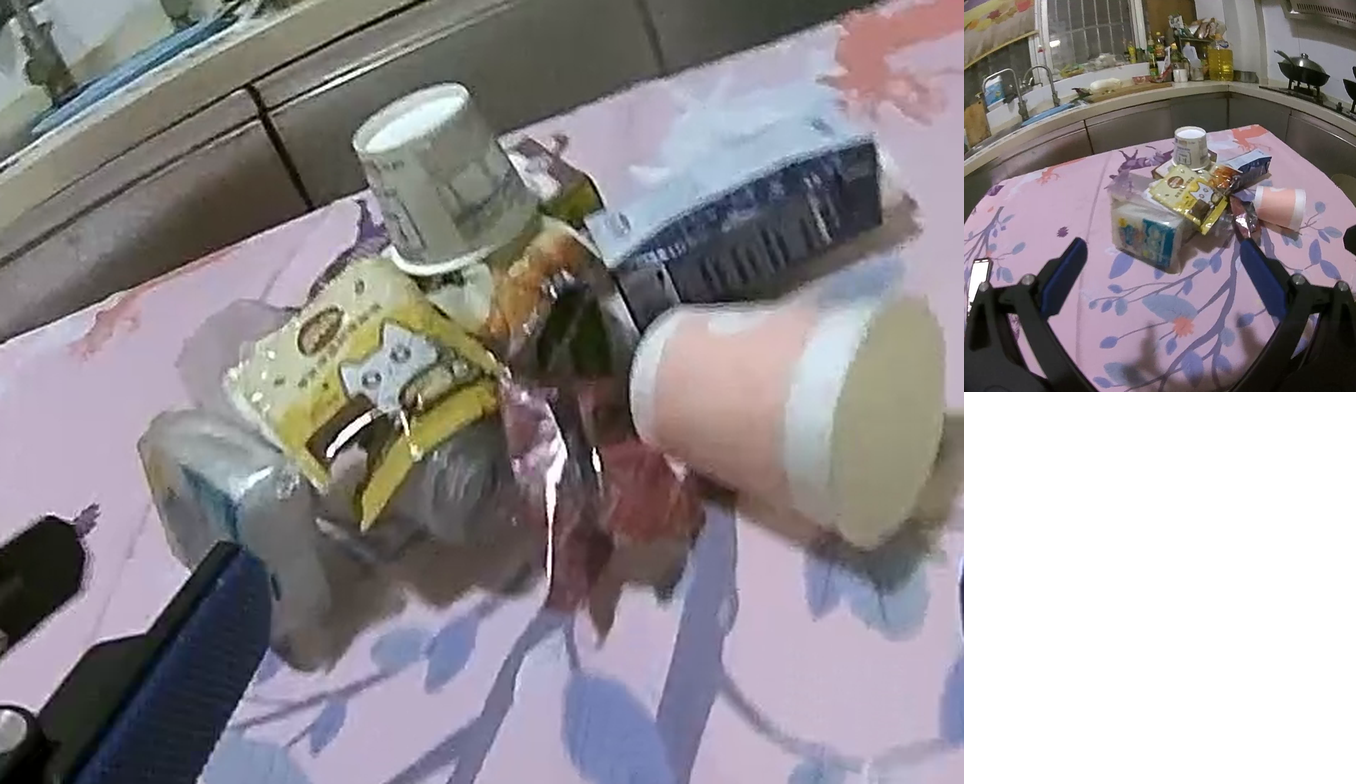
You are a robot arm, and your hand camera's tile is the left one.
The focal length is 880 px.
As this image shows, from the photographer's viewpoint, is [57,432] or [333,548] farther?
[57,432]

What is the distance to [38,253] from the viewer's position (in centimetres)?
81.7

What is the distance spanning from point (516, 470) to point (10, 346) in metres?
0.69

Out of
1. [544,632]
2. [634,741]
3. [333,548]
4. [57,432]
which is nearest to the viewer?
[634,741]

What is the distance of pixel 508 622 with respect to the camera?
29.1 cm

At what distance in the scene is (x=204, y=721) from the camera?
0.342 feet

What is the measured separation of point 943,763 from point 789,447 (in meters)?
0.10

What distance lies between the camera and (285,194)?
833 millimetres

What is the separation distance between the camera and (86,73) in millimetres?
1169

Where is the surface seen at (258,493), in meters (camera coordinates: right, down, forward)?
(-0.077, 0.035, 0.293)

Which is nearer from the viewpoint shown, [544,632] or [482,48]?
[544,632]

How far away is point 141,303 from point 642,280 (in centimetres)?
49.7

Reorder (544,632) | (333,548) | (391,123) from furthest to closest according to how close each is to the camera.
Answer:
(391,123), (333,548), (544,632)

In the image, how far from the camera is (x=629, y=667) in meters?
0.26

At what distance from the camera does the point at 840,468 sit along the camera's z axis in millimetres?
216

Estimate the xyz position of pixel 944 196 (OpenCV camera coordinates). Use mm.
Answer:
(204, -85, 343)

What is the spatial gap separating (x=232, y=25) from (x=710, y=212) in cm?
66.8

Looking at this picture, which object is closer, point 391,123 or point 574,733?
point 574,733

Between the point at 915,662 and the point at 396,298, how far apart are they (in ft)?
0.72

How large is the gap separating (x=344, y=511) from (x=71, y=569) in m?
0.13

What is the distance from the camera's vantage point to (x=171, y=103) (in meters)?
0.76

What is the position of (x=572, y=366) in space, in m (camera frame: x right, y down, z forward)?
(0.033, -0.009, 0.319)

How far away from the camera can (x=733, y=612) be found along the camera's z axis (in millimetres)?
255
